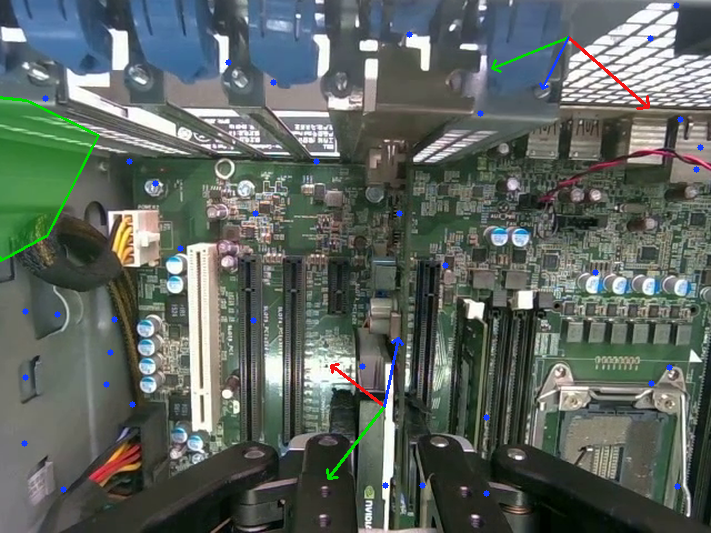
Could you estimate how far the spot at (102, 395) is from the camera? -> The spot at (102, 395) lies at roughly 7.5 inches from the camera.
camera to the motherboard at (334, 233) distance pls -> Measured from the camera, the motherboard at (334, 233) is 7.9 inches away.
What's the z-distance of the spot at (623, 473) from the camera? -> The image puts the spot at (623, 473) at a depth of 8.6 inches.
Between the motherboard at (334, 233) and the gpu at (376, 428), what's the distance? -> Measured point to point, the motherboard at (334, 233) and the gpu at (376, 428) are 3.7 inches apart.
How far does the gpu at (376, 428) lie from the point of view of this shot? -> The distance from the camera to the gpu at (376, 428) is 5.4 inches.
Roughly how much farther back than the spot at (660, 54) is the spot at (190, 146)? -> The camera's distance to the spot at (190, 146) is greater than its distance to the spot at (660, 54) by 2.2 inches.
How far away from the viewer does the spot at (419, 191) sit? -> The distance between the camera and the spot at (419, 191) comes out to 7.8 inches.
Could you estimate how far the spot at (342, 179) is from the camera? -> Along the camera's viewing axis, the spot at (342, 179) is 7.8 inches out.
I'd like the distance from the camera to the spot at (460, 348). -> The spot at (460, 348) is at a depth of 8.1 inches.
